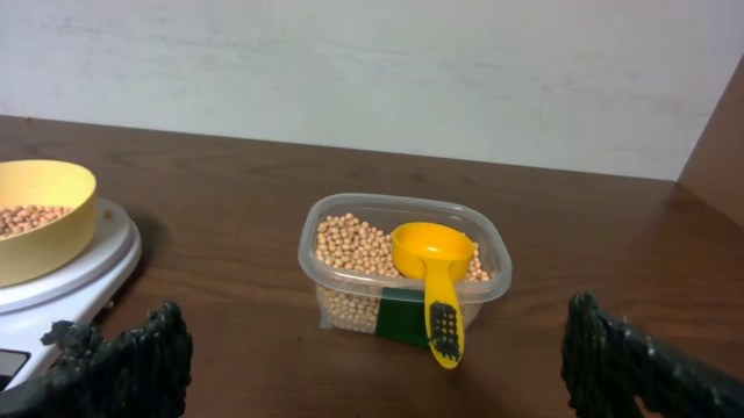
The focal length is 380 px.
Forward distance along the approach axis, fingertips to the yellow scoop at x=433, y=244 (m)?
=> 0.205 metres
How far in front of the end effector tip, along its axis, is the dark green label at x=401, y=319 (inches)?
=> 5.8 inches
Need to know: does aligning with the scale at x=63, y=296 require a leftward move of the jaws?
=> Yes
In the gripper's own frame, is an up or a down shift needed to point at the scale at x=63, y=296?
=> Down
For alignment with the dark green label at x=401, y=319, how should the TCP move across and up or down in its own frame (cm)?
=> Right 2.4 centimetres, down 12.1 centimetres
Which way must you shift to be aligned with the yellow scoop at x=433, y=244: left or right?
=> Right
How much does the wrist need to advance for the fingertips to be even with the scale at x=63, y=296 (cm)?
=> 14.9 centimetres
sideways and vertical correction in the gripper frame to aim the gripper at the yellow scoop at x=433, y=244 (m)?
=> Right 0.053 metres, down 0.089 metres
